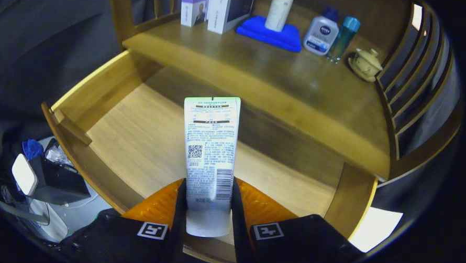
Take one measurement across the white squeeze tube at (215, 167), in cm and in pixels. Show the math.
True span ≈ 3.5 cm
Edge pixels: (186, 167), (234, 167)
Span in pixels = 234 - 186 = 48 px
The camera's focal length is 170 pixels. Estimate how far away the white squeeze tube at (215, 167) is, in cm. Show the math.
Depth = focal length * true span / span in pixels = 170 * 3.5 / 48 = 12.4 cm
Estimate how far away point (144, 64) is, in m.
0.331
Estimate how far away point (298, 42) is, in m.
0.289
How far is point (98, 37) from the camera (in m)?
0.621
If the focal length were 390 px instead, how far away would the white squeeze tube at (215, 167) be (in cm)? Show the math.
Depth = focal length * true span / span in pixels = 390 * 3.5 / 48 = 28.4 cm
